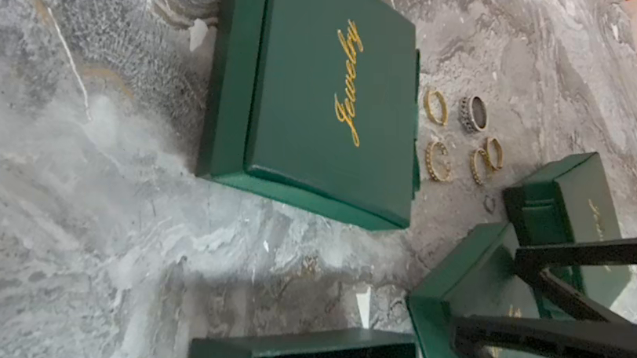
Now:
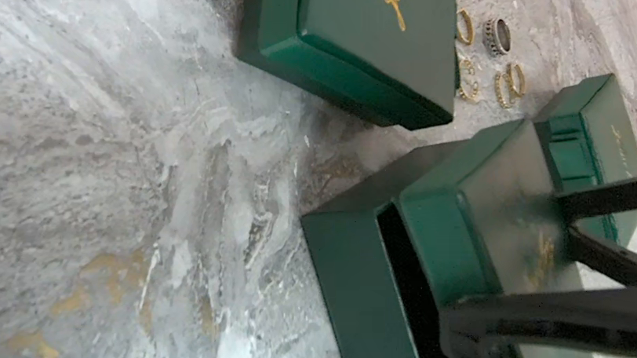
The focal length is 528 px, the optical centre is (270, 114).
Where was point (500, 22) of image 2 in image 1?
[475, 99]
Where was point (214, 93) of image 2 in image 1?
[171, 212]
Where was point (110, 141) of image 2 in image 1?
[63, 274]
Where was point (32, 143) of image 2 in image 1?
out of view
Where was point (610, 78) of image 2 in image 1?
[595, 146]
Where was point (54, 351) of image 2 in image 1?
out of view
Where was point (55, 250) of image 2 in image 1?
out of view
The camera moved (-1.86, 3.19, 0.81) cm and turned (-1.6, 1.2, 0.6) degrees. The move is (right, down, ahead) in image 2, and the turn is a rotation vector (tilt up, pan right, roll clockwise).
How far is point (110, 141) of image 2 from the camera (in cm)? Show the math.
Match in image 1: (63, 274)
Lens distortion: small, but non-square pixels can throw off triangulation
Estimated depth ≈ 14.0 cm
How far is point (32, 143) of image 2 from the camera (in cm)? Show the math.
Match in image 1: out of view, so can't triangulate
Estimated depth ≈ 12.7 cm
